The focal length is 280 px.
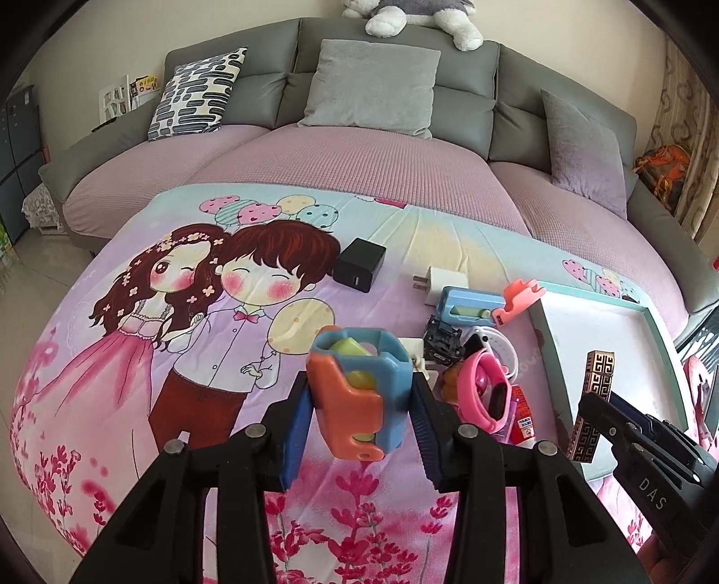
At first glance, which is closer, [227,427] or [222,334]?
[227,427]

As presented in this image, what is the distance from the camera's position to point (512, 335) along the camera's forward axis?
264mm

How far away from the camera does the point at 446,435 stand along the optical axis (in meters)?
0.075

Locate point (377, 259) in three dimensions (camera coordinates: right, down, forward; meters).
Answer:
(0.020, -0.051, 0.278)

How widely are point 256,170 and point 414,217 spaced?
1.113 feet

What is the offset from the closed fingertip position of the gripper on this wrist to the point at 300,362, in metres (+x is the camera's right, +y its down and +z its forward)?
(-0.049, 0.010, 0.098)

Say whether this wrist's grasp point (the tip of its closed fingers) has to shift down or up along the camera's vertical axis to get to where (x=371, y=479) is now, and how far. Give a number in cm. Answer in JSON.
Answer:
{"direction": "down", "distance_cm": 8.7}

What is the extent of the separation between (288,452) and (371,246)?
250 mm

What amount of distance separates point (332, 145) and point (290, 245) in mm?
403

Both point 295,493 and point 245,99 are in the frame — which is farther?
point 245,99

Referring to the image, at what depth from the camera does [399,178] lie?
0.481m

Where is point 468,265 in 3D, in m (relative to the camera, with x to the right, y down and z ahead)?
(0.137, -0.055, 0.323)

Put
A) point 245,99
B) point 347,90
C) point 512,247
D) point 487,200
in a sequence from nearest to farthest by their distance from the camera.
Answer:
point 512,247, point 487,200, point 347,90, point 245,99

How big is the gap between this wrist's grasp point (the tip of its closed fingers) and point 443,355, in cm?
8.9

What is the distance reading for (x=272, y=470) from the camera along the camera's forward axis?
63 millimetres

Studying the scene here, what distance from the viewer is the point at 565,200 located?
0.562 meters

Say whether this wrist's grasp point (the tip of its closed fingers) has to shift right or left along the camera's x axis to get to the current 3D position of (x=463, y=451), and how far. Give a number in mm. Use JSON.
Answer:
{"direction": "right", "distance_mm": 31}

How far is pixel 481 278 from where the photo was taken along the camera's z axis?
12.24 inches

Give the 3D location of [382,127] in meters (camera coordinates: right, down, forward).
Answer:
(0.071, -0.528, 0.675)

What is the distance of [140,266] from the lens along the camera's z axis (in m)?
0.270

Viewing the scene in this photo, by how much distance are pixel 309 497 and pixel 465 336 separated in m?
0.198

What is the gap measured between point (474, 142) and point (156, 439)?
3.532 ft

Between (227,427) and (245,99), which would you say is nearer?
(227,427)

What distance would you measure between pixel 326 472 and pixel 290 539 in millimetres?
60

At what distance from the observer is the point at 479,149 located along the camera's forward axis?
78.5 cm

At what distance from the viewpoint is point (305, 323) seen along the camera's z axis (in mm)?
255

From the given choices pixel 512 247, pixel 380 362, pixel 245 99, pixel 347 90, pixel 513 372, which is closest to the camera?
pixel 380 362
